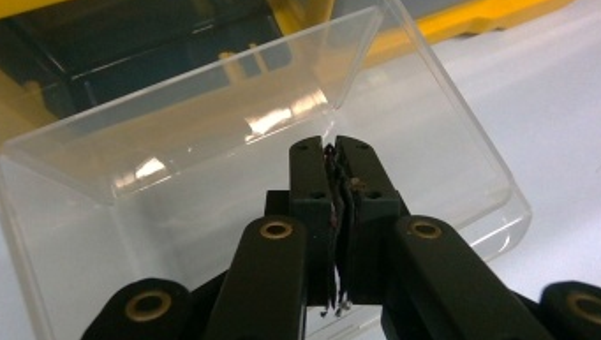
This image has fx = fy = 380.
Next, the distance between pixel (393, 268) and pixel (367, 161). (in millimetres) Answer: They're about 31 millimetres apart.
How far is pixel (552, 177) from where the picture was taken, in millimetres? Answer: About 215 millimetres from the camera.
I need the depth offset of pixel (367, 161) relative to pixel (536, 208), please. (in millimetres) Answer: Around -113 millimetres, I think.
